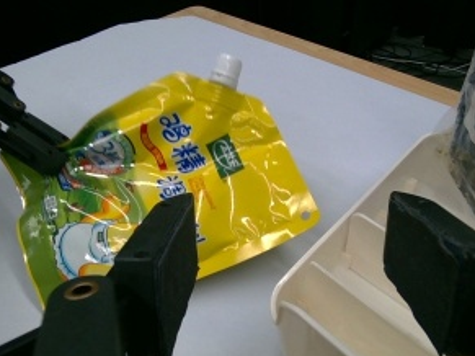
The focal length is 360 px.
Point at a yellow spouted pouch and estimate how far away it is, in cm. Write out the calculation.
Position in the image: (185, 139)
Edges: (25, 252), (280, 133)
Size in the image = √((280 − 25)² + (252 − 133)²) = 281 px
Physical size ≈ 19.6 cm
Depth = focal length × physical size / size in the image = 360 × 19.6 / 281 = 25.1 cm
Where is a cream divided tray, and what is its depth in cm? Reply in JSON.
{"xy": [353, 337], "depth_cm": 20.2}
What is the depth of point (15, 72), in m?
0.493
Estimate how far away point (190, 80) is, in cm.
25.0
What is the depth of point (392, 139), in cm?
37.3
